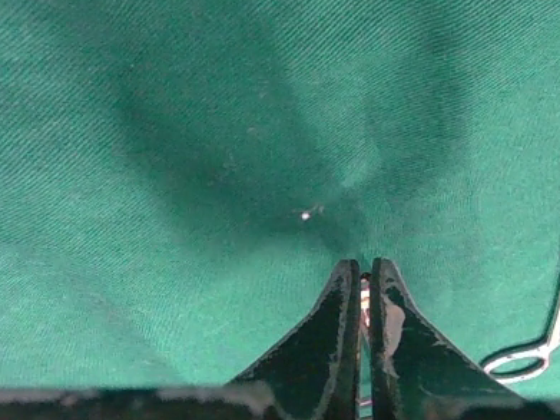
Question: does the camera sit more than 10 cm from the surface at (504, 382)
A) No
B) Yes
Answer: B

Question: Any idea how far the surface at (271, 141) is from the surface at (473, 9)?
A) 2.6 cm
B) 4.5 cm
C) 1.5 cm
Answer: B

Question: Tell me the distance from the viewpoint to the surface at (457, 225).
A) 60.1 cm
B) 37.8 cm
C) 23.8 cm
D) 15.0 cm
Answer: D

